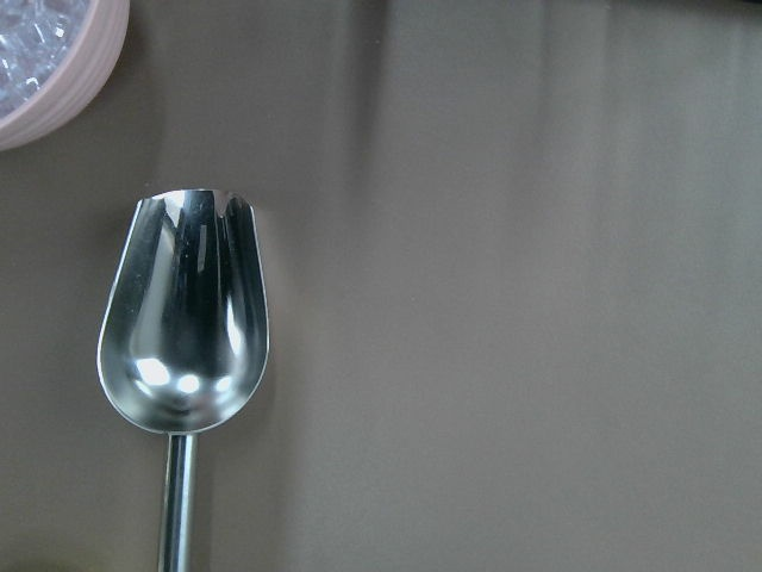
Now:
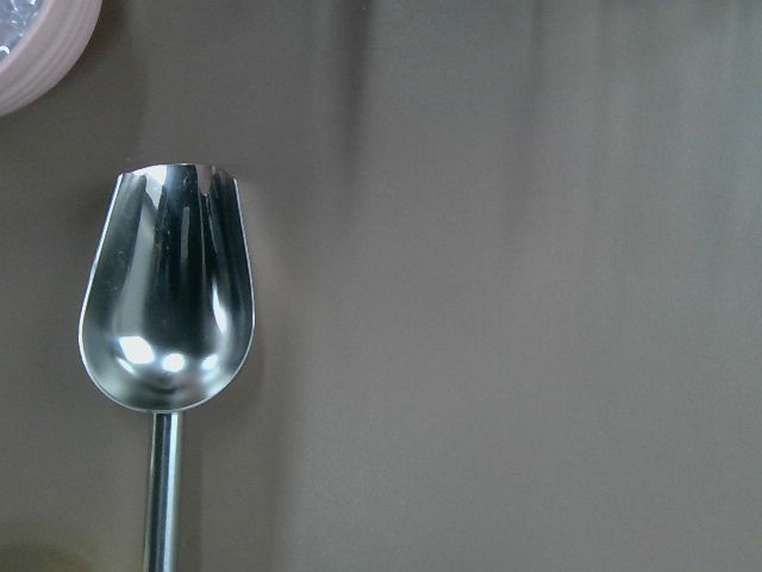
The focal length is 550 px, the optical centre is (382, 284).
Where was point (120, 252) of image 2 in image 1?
[138, 275]
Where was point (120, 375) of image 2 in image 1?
[137, 397]
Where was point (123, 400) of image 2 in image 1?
[139, 422]
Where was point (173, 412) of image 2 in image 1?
[188, 434]
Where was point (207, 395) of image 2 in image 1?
[222, 417]
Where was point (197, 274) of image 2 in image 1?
[212, 297]
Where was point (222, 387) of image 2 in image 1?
[236, 410]
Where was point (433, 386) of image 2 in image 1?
[441, 409]
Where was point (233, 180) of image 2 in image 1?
[250, 207]
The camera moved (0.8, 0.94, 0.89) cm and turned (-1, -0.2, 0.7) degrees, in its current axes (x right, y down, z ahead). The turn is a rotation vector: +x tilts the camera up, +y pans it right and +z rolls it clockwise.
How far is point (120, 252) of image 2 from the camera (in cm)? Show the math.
In image 1: (138, 275)
Lens distortion: small
Without the rotation = (138, 275) rotated by (1, 0.2, -0.7) degrees = (140, 268)
Parallax in x = 140 - 120 = 20 px
Pixels from centre = 140 - 382 = -242 px
Depth = (focal length * move right - pixels from centre * move ahead) / parallax = (550 * 0.8 - (-242) * 0.89) / 20 = (440 - (-215.38)) / 20 = 655.38 / 20 = 32.8 cm
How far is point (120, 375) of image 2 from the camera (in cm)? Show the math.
In image 1: (137, 397)
Lens distortion: small
Without the rotation = (137, 397) rotated by (1, 0.2, -0.7) degrees = (141, 390)
Parallax in x = 141 - 120 = 21 px
Pixels from centre = 141 - 382 = -241 px
Depth = (focal length * move right - pixels from centre * move ahead) / parallax = (550 * 0.8 - (-241) * 0.89) / 21 = (440 - (-214.49)) / 21 = 654.49 / 21 = 31.2 cm
